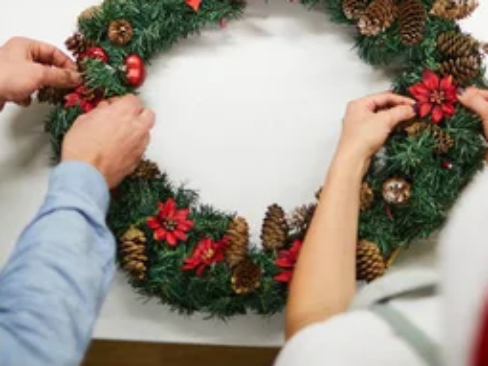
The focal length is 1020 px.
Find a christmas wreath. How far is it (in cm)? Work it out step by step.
Position in the image: (385, 39)
Endpoints: (110, 227), (473, 0)
Size in pixels = √((473 − 110)² + (227 − 0)²) = 428 px
Actual size ≈ 48.6 cm
Depth = focal length × actual size / size in pixels = 1020 × 48.6 / 428 = 115.8 cm
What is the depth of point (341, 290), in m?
1.039
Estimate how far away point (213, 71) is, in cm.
121.5
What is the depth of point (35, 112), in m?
1.196
